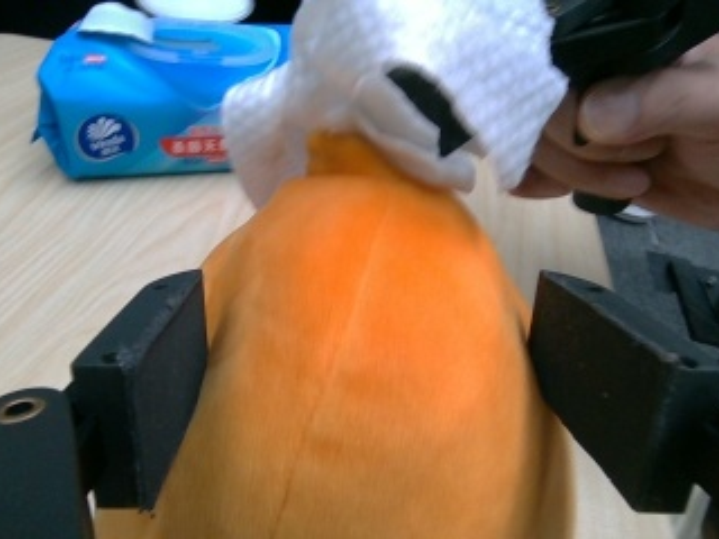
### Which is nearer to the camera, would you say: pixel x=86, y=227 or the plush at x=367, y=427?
The plush at x=367, y=427.

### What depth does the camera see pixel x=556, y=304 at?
~9 cm.

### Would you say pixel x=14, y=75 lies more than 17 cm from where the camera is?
Yes.

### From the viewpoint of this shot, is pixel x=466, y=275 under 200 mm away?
Yes.

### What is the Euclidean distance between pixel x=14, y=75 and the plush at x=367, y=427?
~50 cm.

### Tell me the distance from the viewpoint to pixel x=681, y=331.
~121 cm.

